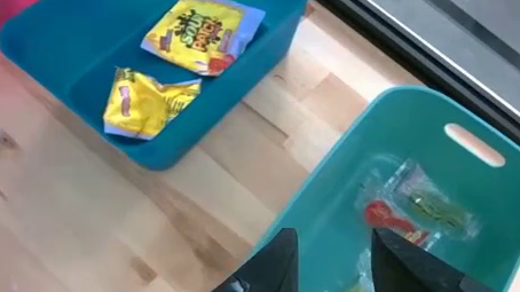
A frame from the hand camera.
To get to the teal bin seen at <512, 194> in this view, which way must the yellow packet seen at <146, 102> slide, left or right?
right
If we drive the gripper forward 5.8 inches, do the fingertips go past the point where they'd be even with the yellow packet seen at <146, 102>? (Y/N)
N
On screen, must the teal bin seen at <512, 194> move down or up to reach the yellow packet seen at <146, 102>?
up
